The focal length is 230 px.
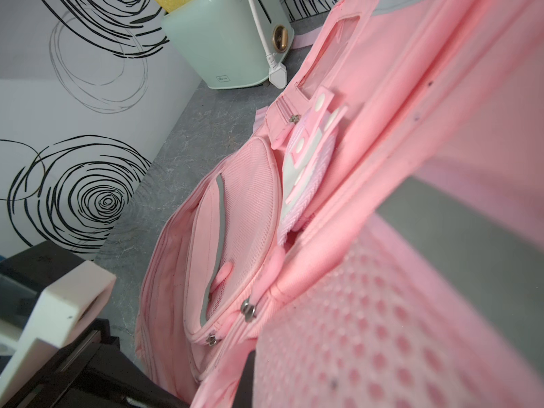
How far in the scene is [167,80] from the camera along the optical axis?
1.922 ft

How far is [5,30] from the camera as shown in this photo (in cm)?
38.6

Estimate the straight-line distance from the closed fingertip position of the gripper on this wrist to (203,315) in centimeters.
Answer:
11.5

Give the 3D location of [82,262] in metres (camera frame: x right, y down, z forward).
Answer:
(-0.111, 0.032, 0.131)

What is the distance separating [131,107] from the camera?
543 mm

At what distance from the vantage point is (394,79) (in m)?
0.109

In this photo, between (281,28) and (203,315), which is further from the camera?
(281,28)

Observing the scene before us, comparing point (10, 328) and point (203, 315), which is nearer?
point (10, 328)

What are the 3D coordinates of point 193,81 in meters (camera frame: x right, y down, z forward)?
(-0.216, -0.313, 0.626)

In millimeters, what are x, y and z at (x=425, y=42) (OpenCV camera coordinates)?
(67, -66, 102)

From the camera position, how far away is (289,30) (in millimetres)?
392

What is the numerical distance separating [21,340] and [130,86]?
0.576 meters

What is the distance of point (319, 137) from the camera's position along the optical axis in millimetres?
141

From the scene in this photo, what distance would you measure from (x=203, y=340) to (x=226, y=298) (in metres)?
0.035

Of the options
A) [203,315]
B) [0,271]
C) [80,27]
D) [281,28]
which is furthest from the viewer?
[80,27]

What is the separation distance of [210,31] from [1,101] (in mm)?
391

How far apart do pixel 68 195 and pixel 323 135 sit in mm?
589

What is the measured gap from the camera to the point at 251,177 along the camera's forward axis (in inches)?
9.50

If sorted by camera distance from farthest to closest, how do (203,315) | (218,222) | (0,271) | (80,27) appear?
(80,27), (218,222), (203,315), (0,271)

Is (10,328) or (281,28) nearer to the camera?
(10,328)

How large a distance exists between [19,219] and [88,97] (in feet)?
0.874

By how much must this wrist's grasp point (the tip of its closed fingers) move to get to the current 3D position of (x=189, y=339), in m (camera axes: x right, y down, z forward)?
(-0.065, 0.049, 0.086)

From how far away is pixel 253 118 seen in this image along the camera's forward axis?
0.396m

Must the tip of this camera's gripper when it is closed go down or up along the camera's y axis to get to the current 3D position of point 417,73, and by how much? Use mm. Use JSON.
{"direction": "up", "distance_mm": 106}

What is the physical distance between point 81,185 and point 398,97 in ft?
2.049

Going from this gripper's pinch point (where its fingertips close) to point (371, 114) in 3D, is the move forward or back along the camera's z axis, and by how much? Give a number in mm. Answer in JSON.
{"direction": "forward", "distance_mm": 21}

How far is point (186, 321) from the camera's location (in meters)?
0.196
